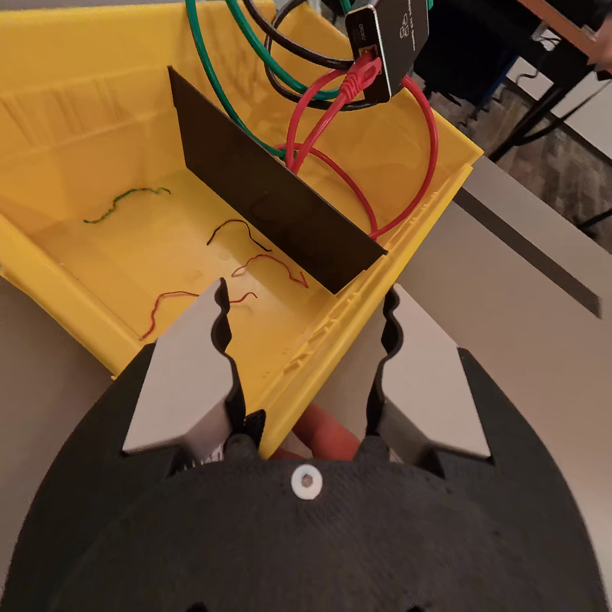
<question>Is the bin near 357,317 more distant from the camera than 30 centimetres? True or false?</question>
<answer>False.</answer>
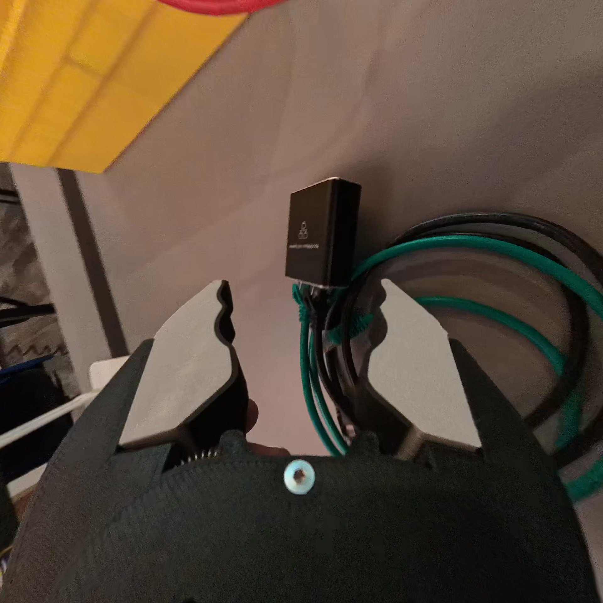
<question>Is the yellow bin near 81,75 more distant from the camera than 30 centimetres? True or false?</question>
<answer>False.</answer>
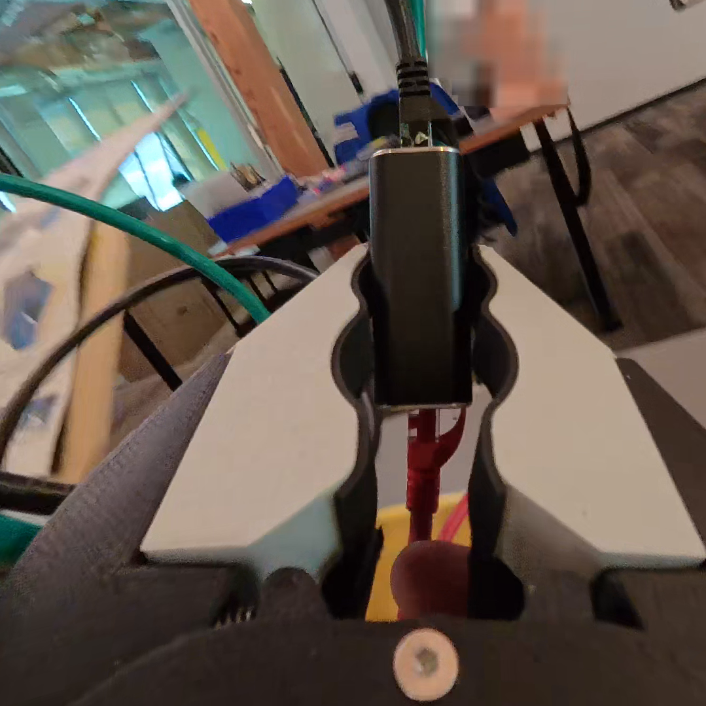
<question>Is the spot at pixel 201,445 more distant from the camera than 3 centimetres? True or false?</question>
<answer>True.</answer>
